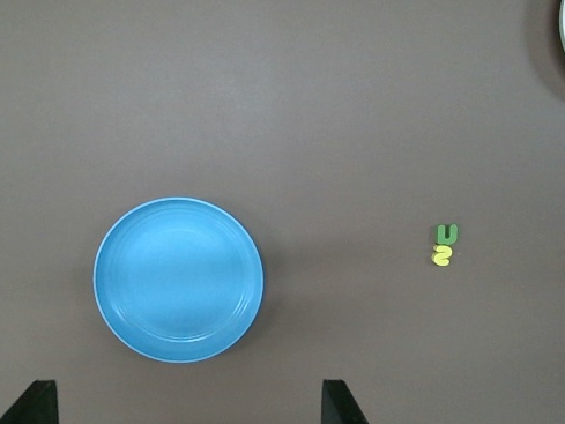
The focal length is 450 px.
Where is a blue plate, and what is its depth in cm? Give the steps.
Position in the image: (178, 267)
Endpoints: (93, 280), (262, 280)
Apparent size = 262 - 93 = 169 px
Physical size: about 19.9 cm
Distance from the camera = focal length * physical size / apparent size = 450 * 19.9 / 169 = 53.0 cm
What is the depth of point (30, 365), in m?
0.56
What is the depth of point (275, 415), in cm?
56.5
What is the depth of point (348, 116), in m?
0.52
